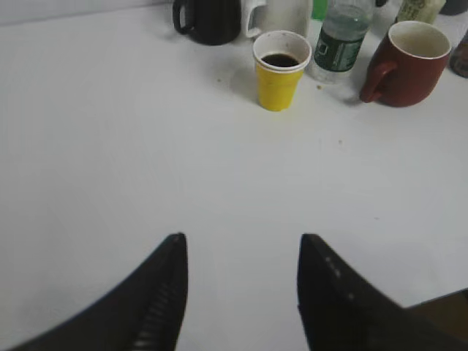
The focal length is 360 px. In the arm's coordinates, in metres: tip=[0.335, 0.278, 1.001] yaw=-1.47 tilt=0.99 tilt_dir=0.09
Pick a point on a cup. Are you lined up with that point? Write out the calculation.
Cup: at (408, 62)
Where the gripper would land if lowered vertically: below the picture
Error right in the picture ≈ 0.209 m
Error up in the picture ≈ 0.318 m
Picture right, in the arm's axes = (cos(yaw), sin(yaw)) = (cos(-1.47), sin(-1.47)) = (0.101, -0.995)
Picture up, in the arm's axes = (-sin(yaw), cos(yaw)) = (0.995, 0.101)
Move = error right × picture right + error up × picture up = 0.209 × (0.101, -0.995) + 0.318 × (0.995, 0.101) = (0.338, -0.176) m
New position = tip + move = (0.335, 0.278) + (0.338, -0.176) = (0.673, 0.102) m
Length of the move = √(0.338² + (-0.176)²) = 0.381 m
Lined up (within 0.02 m)? 0.381 ≥ 0.02, so no
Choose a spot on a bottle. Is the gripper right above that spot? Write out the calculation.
Bottle: at (346, 23)
Where the gripper would land if lowered vertically: below the picture
Error right in the picture ≈ 0.136 m
Error up in the picture ≈ 0.364 m
Picture right, in the arm's axes = (cos(yaw), sin(yaw)) = (cos(-1.47), sin(-1.47)) = (0.101, -0.995)
Picture up, in the arm's axes = (-sin(yaw), cos(yaw)) = (0.995, 0.101)
Move = error right × picture right + error up × picture up = 0.136 × (0.101, -0.995) + 0.364 × (0.995, 0.101) = (0.376, -0.099) m
New position = tip + move = (0.335, 0.278) + (0.376, -0.099) = (0.711, 0.179) m
Length of the move = √(0.376² + (-0.099)²) = 0.389 m
Lined up (within 0.02 m)? 0.389 ≥ 0.02, so no
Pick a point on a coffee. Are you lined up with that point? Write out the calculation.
Coffee: at (280, 60)
Where the gripper would land if lowered vertically: below the picture
Error right in the picture ≈ 0.058 m
Error up in the picture ≈ 0.343 m
Picture right, in the arm's axes = (cos(yaw), sin(yaw)) = (cos(-1.47), sin(-1.47)) = (0.101, -0.995)
Picture up, in the arm's axes = (-sin(yaw), cos(yaw)) = (0.995, 0.101)
Move = error right × picture right + error up × picture up = 0.058 × (0.101, -0.995) + 0.343 × (0.995, 0.101) = (0.347, -0.023) m
New position = tip + move = (0.335, 0.278) + (0.347, -0.023) = (0.682, 0.255) m
Length of the move = √(0.347² + (-0.023)²) = 0.348 m
Lined up (within 0.02 m)? 0.348 ≥ 0.02, so no
